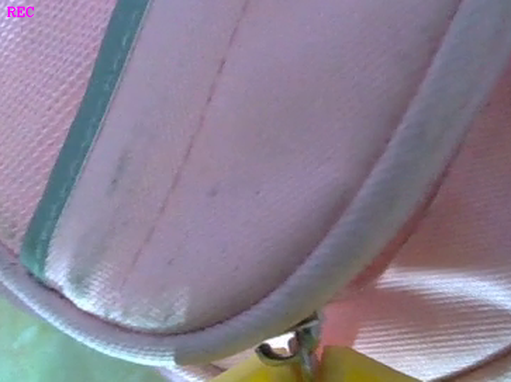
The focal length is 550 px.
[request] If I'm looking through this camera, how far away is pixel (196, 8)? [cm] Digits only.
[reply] 9.1
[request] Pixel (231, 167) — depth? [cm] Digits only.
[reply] 9.1
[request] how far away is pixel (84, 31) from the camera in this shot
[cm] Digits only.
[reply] 11.0
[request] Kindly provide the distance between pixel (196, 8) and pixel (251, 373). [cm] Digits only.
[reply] 5.9
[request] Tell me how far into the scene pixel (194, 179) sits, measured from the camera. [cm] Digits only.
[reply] 9.4
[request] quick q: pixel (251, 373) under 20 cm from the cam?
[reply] yep
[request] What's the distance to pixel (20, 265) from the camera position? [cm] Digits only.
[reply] 11.6
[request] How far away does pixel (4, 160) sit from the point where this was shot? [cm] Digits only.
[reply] 12.3
